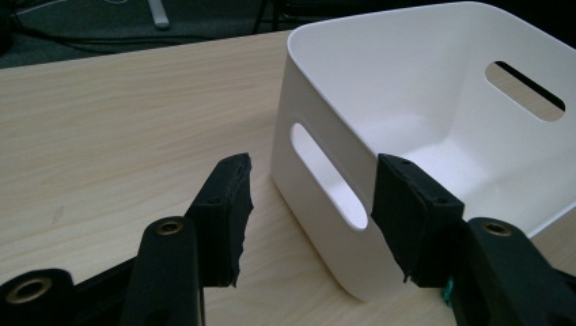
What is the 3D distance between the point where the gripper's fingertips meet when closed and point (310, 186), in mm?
105

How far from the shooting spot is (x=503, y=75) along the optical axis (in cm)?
51.2

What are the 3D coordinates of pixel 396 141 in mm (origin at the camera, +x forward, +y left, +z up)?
(362, -133, 26)

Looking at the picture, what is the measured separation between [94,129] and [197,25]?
1520mm

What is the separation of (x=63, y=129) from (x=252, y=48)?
0.871 ft

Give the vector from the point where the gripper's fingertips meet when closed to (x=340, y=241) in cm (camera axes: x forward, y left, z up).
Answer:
(9.4, -2.7, -4.8)

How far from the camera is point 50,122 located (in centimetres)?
30.2

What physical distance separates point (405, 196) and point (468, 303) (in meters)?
0.03

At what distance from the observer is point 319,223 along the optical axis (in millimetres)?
227

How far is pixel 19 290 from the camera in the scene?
5.4 centimetres

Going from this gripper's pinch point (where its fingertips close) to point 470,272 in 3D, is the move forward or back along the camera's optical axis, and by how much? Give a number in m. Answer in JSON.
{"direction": "back", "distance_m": 0.048}

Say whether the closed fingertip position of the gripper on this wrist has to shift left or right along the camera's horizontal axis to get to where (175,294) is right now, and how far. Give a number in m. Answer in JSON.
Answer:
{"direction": "left", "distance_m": 0.029}

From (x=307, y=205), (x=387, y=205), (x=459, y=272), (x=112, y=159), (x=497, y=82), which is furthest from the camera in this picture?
(x=497, y=82)

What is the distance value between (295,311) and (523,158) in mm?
283

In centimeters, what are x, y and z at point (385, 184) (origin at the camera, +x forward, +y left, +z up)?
(9.3, -3.1, -0.7)

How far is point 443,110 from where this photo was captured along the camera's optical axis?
14.30 inches

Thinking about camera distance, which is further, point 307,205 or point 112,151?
point 112,151

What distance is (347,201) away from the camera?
0.30 metres

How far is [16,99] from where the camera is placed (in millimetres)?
312

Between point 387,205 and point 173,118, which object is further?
point 173,118

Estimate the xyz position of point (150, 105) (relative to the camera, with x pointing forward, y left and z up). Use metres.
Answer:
(0.339, 0.159, 0.067)

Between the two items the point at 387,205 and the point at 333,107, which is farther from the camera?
the point at 333,107

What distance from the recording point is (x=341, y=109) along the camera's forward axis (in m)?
0.31

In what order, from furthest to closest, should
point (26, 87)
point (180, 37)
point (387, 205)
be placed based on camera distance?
point (180, 37)
point (26, 87)
point (387, 205)

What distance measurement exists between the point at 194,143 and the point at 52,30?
1592 mm

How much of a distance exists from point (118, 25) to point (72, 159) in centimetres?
155.3

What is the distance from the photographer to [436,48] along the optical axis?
31.7 cm
